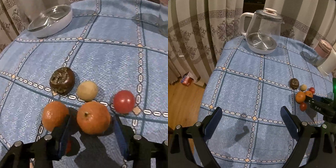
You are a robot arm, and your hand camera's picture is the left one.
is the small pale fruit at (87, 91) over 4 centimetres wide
no
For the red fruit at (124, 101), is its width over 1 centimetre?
yes
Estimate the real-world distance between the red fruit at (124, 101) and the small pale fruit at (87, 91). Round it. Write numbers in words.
five centimetres
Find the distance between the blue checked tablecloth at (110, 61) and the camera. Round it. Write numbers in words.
seventeen centimetres
